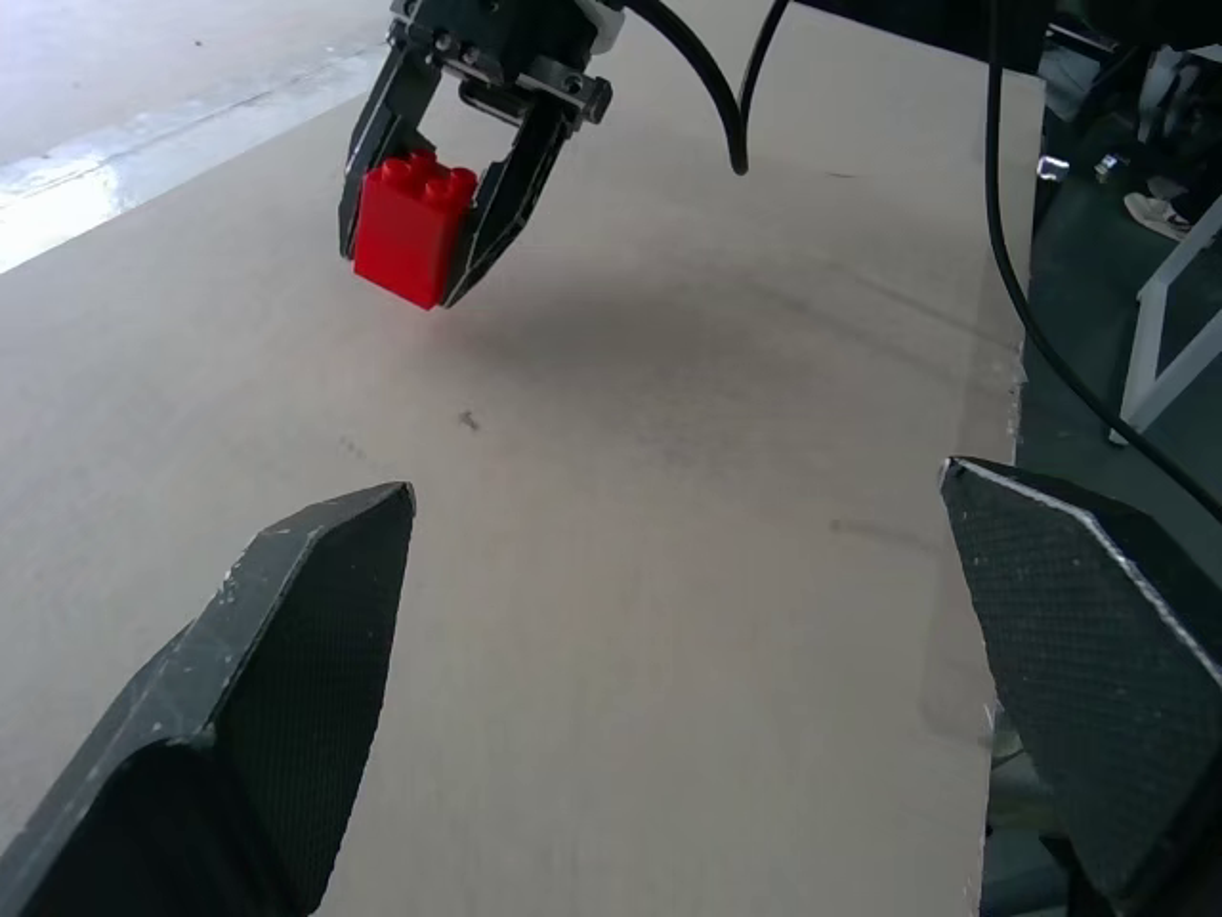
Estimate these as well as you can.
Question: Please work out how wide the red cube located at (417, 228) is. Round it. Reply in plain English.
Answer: The red cube located at (417, 228) has a width of 4 cm.

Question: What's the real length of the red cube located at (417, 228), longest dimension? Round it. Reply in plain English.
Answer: A ruler laid along the red cube located at (417, 228) would read about 5 cm.

